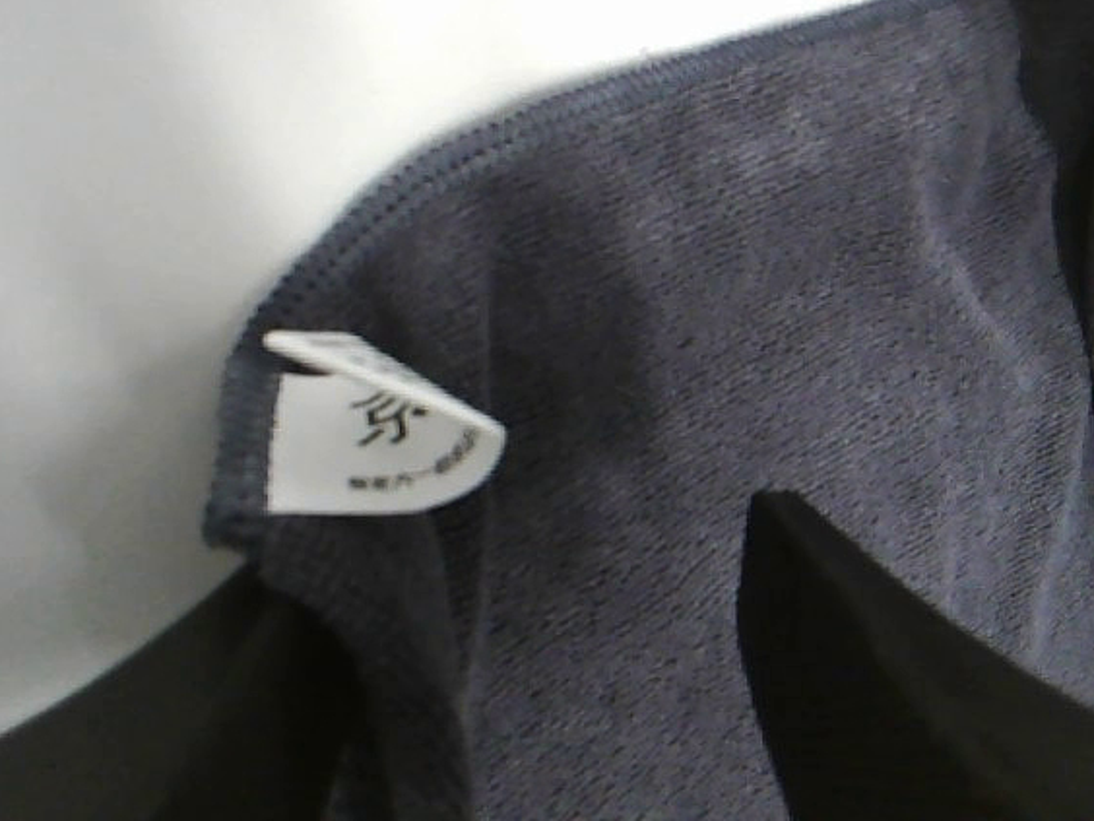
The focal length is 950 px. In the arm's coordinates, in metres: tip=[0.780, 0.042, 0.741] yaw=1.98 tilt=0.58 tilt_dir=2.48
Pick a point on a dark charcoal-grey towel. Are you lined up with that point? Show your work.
Dark charcoal-grey towel: at (844, 259)
Going straight down, the gripper lands at: (509, 540)
Offset right in the picture ≈ 0.063 m
Offset up in the picture ≈ 0.038 m
Picture right, in the arm's axes = (cos(yaw), sin(yaw)) = (cos(1.98), sin(1.98)) = (-0.398, 0.917)
Picture up, in the arm's axes = (-sin(yaw), cos(yaw)) = (-0.917, -0.398)
Move = offset right × picture right + offset up × picture up = 0.063 × (-0.398, 0.917) + 0.038 × (-0.917, -0.398) = (-0.060, 0.043) m
Target = tip + move = (0.780, 0.042) + (-0.060, 0.043) = (0.720, 0.085) m
Distance to move = √((-0.060)² + 0.043²) = 0.074 m
Lined up (within 0.02 m)? 0.074 ≥ 0.02, so no
